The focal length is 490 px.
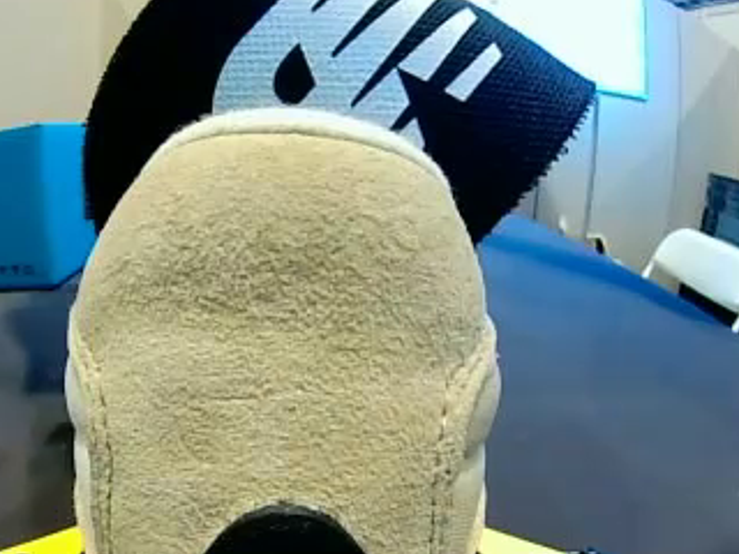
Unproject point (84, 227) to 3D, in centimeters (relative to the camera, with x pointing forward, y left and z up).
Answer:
(40.2, 26.4, 5.4)

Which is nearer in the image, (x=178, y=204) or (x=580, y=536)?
(x=178, y=204)

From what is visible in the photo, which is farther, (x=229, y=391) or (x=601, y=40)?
(x=601, y=40)

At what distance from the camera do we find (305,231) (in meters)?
0.074

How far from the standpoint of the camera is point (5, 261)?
0.328 metres

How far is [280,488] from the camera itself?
0.069m

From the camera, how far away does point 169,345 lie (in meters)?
0.071

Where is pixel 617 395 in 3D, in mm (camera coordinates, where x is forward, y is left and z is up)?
(253, -147, -63)

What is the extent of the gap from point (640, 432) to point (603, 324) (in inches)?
6.63

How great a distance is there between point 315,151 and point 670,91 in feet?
9.050

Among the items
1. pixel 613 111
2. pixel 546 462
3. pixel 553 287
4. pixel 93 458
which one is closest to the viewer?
pixel 93 458

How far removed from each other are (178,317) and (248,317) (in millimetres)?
11

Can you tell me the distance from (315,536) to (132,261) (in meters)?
0.051

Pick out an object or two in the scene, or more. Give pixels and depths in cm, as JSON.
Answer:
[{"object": "heel cup", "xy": [278, 356], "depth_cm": 7.2}]

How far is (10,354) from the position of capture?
22.9cm

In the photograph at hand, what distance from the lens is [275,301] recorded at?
7.3 cm

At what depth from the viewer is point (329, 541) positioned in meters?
0.063

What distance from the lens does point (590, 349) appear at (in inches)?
12.44
